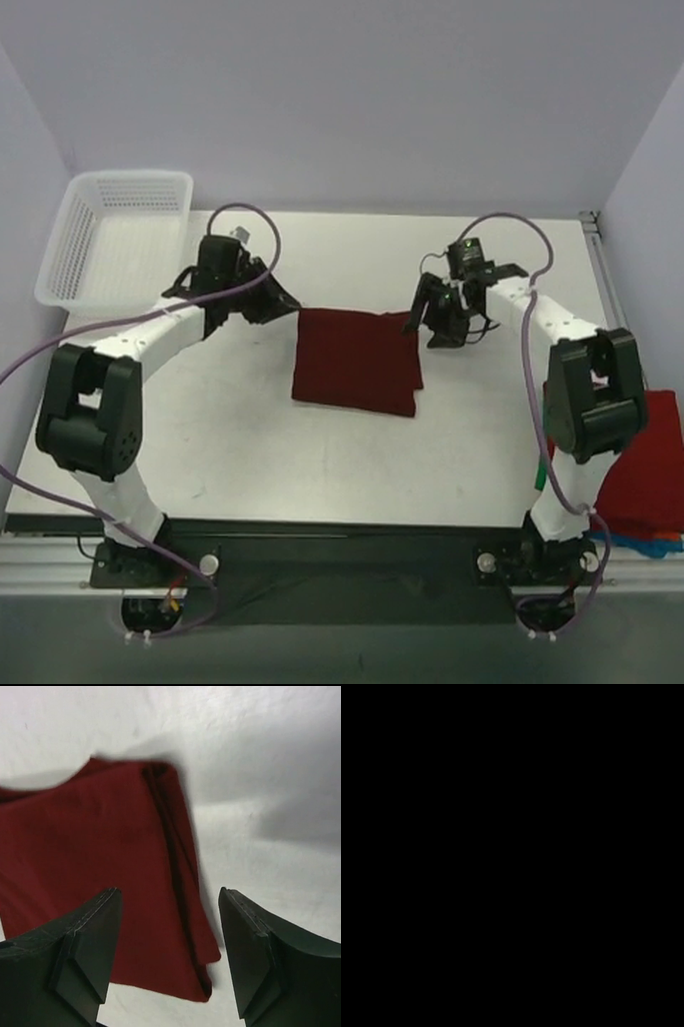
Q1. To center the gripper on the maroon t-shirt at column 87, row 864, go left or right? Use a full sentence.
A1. For alignment with the maroon t-shirt at column 87, row 864, the direction of travel is left.

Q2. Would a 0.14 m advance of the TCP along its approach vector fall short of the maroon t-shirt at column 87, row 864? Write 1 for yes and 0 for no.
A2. 0

